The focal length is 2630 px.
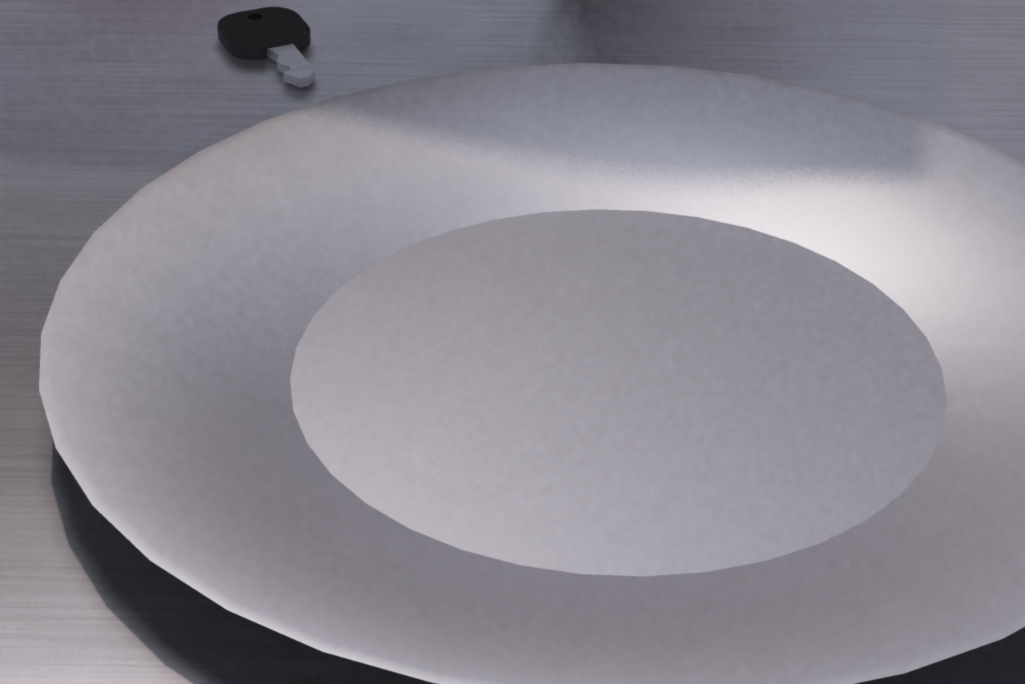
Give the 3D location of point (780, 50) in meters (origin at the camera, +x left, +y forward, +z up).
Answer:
(-0.072, 0.711, 0.079)

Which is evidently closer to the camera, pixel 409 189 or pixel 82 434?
pixel 82 434

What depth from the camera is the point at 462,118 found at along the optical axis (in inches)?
25.52

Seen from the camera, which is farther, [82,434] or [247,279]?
[247,279]

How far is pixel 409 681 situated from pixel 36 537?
87mm

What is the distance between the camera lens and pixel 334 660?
19.51 inches

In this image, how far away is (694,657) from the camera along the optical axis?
0.476 metres

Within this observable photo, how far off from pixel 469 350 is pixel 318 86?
0.138m

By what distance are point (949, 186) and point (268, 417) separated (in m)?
0.178

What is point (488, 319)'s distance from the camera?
58.8 centimetres

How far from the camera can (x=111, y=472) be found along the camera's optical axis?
0.519m

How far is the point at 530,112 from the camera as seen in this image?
2.137ft

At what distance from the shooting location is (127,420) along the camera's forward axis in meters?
0.537

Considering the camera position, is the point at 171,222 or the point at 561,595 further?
the point at 171,222

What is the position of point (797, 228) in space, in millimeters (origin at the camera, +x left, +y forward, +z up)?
(-67, 621, 27)

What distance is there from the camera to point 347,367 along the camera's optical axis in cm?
57.2

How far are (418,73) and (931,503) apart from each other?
0.226 m
